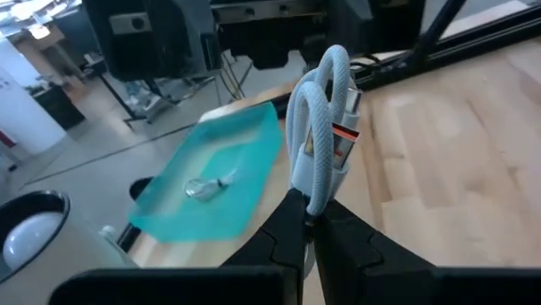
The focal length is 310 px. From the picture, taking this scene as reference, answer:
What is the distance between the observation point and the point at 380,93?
1.760ft

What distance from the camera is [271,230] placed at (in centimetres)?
7.4

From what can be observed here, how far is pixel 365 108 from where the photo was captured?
0.519m

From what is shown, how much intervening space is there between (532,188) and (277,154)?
34.6 centimetres

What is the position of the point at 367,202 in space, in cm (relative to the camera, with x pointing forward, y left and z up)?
(35.9, -11.5, -5.9)

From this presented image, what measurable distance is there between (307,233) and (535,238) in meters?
0.266

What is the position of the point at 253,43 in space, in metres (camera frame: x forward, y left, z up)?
(0.184, 0.010, 0.065)

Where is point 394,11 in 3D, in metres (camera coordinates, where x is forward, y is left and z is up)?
(0.172, -0.071, 0.081)

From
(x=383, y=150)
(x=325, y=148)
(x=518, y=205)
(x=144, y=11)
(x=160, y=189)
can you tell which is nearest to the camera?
(x=325, y=148)

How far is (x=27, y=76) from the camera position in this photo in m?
4.163

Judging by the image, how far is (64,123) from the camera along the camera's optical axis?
453.5 centimetres

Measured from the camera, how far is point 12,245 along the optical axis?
0.260 m

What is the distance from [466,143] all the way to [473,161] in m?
0.035

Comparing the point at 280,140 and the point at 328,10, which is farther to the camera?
the point at 280,140

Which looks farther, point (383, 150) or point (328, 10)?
point (383, 150)

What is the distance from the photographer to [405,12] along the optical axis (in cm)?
17.3

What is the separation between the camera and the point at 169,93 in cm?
452.8

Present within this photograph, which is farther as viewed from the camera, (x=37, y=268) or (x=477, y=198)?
(x=477, y=198)

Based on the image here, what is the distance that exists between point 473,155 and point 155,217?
1.353 ft

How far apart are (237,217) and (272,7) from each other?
11.49 inches

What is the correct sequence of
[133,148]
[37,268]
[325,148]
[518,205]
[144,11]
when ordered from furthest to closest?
1. [133,148]
2. [518,205]
3. [37,268]
4. [144,11]
5. [325,148]

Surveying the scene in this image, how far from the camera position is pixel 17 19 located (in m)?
4.016

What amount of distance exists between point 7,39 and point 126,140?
199.8 cm
